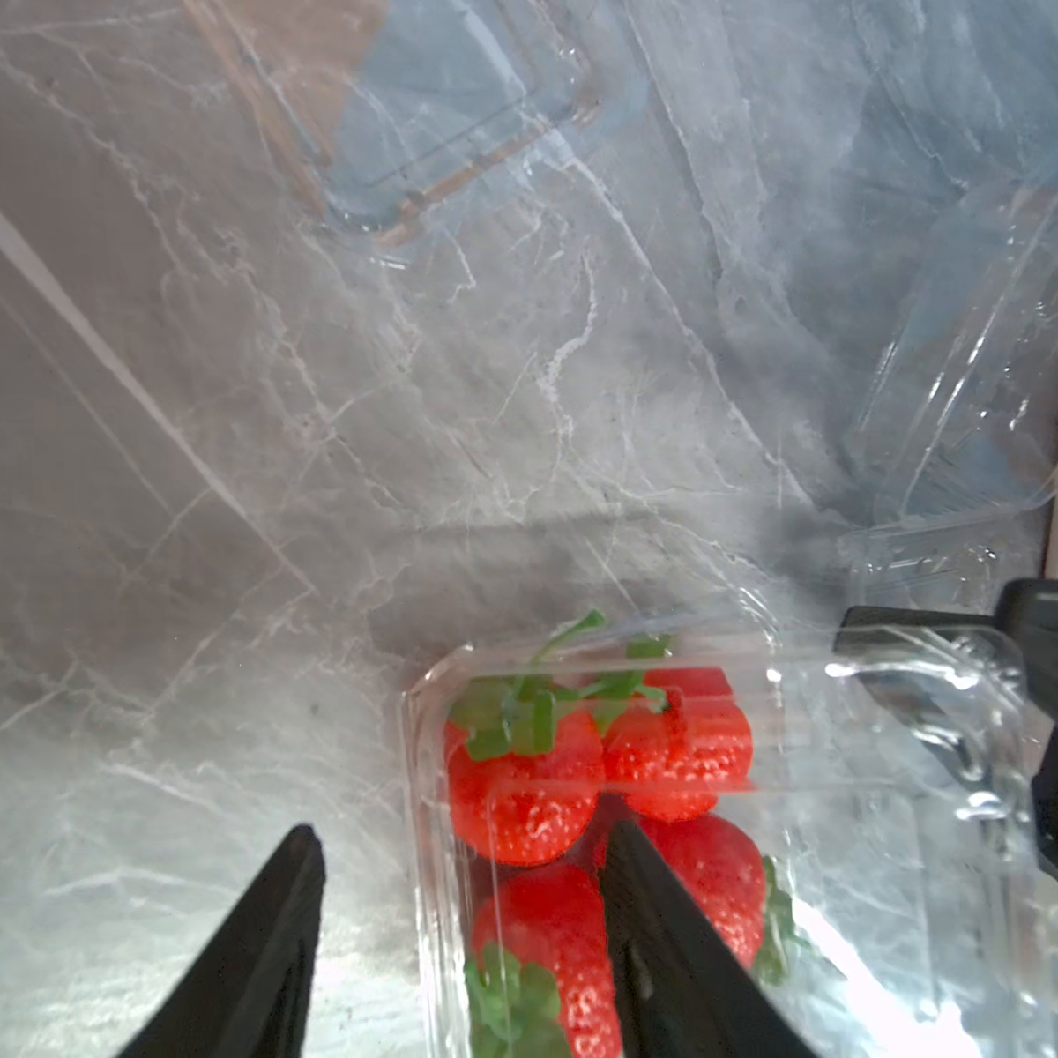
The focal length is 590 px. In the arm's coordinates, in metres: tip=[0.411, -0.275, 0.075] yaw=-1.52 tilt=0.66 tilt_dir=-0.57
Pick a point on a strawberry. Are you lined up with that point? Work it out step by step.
Strawberry: pixel (541, 938)
Where the gripper would land if lowered vertically: (376, 748)
Error right in the image ≈ 0.028 m
Error up in the image ≈ -0.033 m
Image right, in the arm's axes = (cos(yaw), sin(yaw)) = (cos(-1.52), sin(-1.52)) = (0.051, -0.999)
Image up, in the arm's axes = (-sin(yaw), cos(yaw)) = (0.999, 0.051)
Move = error right × image right + error up × image up = 0.028 × (0.051, -0.999) + (-0.033) × (0.999, 0.051) = (-0.032, -0.030) m
Target = tip + move = (0.411, -0.275) + (-0.032, -0.030) = (0.379, -0.305) m
Distance to move = √((-0.032)² + (-0.030)²) = 0.044 m
Lined up (within 0.02 m)? 0.044 ≥ 0.02, so no
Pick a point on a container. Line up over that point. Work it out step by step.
Container: pixel (412, 100)
Where the gripper would land if lowered vertically: (376, 748)
Error right in the image ≈ 0.008 m
Error up in the image ≈ 0.157 m
Image right, in the arm's axes = (cos(yaw), sin(yaw)) = (cos(-1.52), sin(-1.52)) = (0.051, -0.999)
Image up, in the arm's axes = (-sin(yaw), cos(yaw)) = (0.999, 0.051)
Move = error right × image right + error up × image up = 0.008 × (0.051, -0.999) + 0.157 × (0.999, 0.051) = (0.157, 0.000) m
Target = tip + move = (0.411, -0.275) + (0.157, 0.000) = (0.568, -0.275) m
Distance to move = √(0.157² + 0.000²) = 0.157 m
Already lined up (within 0.02 m)? 0.157 ≥ 0.02, so no
